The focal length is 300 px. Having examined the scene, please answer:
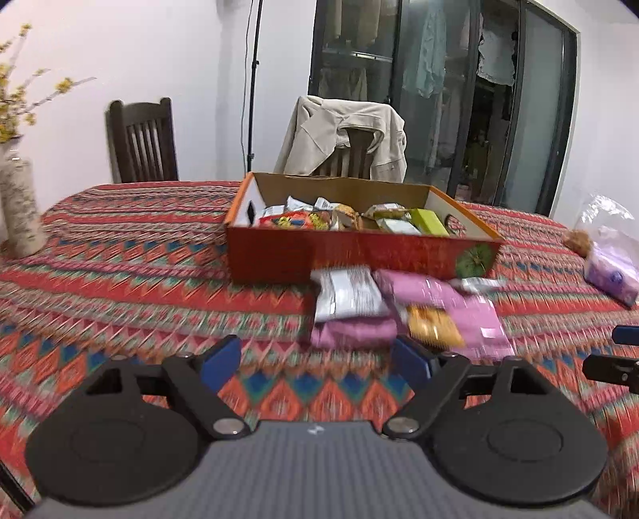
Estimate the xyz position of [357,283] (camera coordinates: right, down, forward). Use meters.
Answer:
(0.038, 0.016, 0.278)

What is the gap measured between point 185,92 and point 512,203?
259.9 centimetres

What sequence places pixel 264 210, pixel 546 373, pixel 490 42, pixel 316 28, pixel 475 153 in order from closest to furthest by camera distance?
pixel 546 373
pixel 264 210
pixel 316 28
pixel 490 42
pixel 475 153

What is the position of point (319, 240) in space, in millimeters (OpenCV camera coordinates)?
(2, -25, 291)

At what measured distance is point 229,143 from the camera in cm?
177.1

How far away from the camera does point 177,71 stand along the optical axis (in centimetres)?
98.8

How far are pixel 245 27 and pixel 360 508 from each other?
209.0 centimetres

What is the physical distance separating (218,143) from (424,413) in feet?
6.590

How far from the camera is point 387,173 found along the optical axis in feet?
4.161

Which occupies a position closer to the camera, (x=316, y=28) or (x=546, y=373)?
(x=546, y=373)

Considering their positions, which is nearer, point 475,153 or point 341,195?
point 341,195

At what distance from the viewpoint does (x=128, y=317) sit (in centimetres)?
24.4

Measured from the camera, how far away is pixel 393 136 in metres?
1.202

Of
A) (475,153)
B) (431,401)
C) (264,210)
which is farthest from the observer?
(475,153)

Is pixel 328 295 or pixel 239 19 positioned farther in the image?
pixel 239 19

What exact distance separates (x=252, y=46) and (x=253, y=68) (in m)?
0.185

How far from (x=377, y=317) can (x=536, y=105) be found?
2.689 metres

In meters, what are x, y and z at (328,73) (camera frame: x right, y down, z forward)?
(0.096, -1.589, 2.093)

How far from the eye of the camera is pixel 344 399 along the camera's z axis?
7.95 inches

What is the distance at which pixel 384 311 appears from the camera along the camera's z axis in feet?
0.806

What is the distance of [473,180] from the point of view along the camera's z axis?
134.56 inches

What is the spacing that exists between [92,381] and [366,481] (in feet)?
0.270

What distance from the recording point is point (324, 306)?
0.253 m
